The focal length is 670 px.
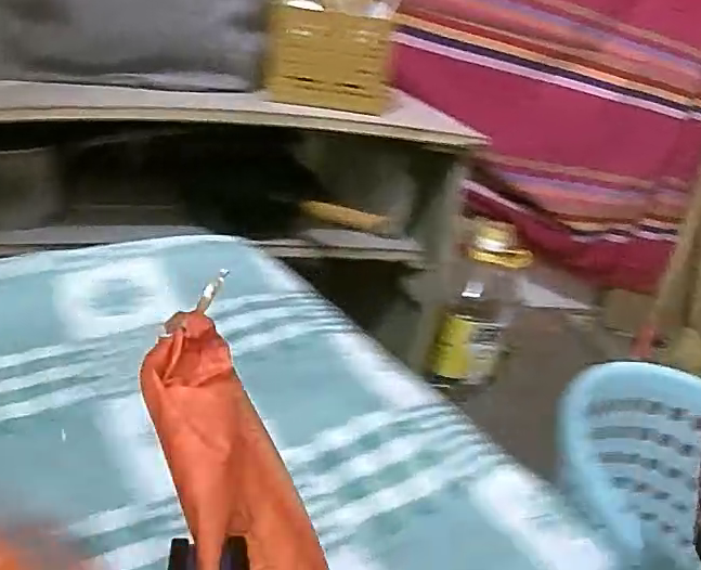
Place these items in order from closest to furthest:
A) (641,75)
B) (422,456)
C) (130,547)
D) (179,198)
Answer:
(130,547)
(422,456)
(179,198)
(641,75)

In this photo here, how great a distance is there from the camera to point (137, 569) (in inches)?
10.22

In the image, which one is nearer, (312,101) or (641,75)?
(312,101)

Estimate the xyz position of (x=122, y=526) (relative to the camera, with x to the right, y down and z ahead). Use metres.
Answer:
(-0.103, 0.110, 0.280)

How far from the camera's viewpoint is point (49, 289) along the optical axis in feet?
1.461

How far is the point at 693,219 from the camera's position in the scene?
1.615 metres

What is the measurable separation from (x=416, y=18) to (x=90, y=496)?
3.550ft

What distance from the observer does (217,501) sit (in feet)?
0.396

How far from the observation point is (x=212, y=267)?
20.44 inches

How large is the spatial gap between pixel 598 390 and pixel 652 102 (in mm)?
1241

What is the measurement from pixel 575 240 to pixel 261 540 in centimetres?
154.4

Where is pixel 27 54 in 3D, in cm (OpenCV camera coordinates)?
(-43.4, -34.4, 83.2)

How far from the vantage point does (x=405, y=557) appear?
0.971 feet

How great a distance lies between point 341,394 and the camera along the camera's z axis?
0.400 meters

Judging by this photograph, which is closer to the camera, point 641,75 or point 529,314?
point 641,75

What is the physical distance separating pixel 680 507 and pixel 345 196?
0.679m

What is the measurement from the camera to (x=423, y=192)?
3.199 feet

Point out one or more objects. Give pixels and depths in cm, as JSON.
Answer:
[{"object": "checked tablecloth", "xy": [425, 530], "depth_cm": 31.4}]
